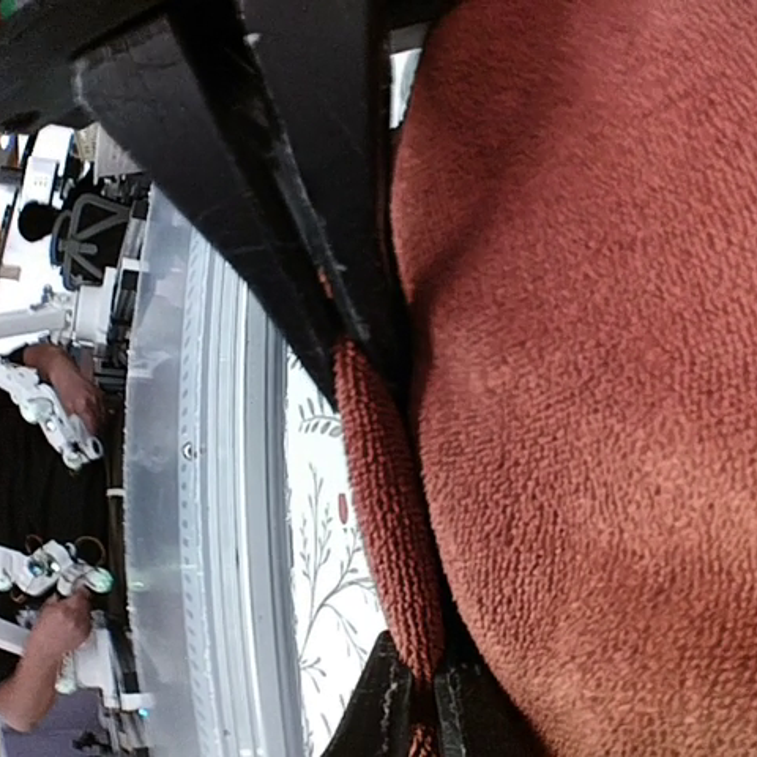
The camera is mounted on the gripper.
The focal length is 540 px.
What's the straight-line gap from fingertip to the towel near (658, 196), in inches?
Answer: 3.4 inches
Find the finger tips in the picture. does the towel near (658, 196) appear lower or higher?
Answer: higher
